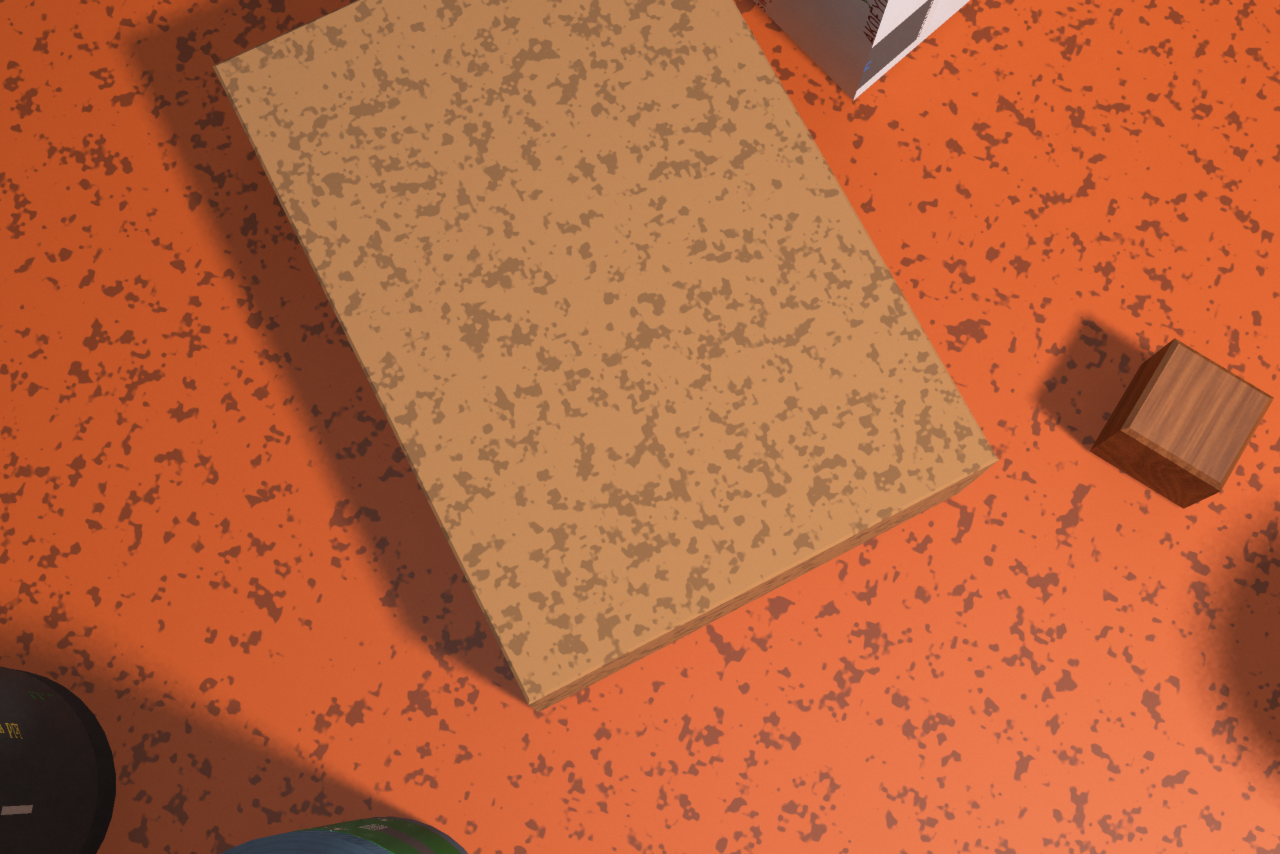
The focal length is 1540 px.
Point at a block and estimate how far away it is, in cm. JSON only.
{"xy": [1182, 424], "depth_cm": 40.7}
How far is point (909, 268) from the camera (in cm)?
44.7
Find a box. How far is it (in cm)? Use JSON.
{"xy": [603, 309], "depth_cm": 39.1}
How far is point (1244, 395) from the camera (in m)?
0.41
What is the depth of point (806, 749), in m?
0.42
